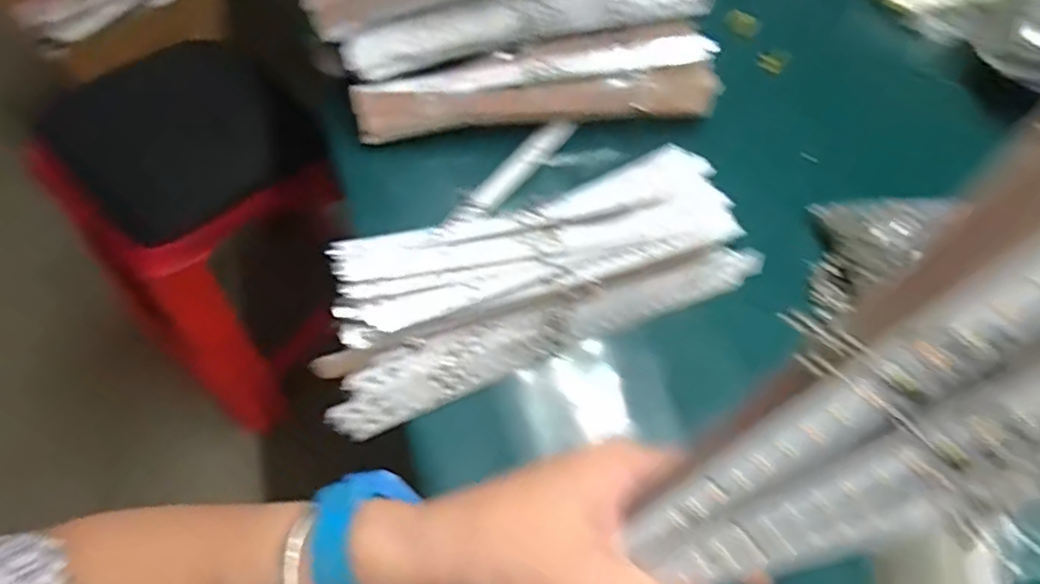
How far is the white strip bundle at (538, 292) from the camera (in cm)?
45.4
